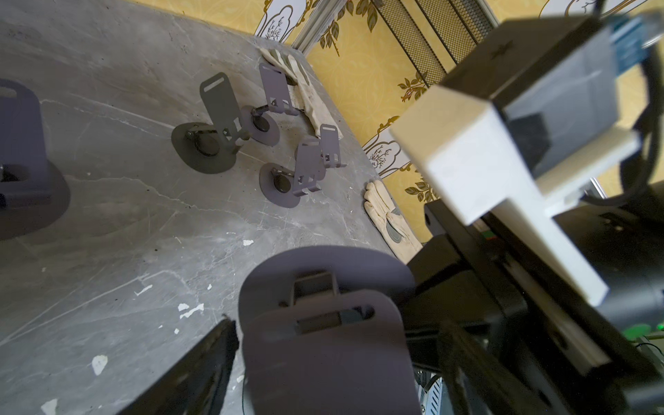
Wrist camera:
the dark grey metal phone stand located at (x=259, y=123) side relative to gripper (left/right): left
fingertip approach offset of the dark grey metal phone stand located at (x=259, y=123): 392 mm
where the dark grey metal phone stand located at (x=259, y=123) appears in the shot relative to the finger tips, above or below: above
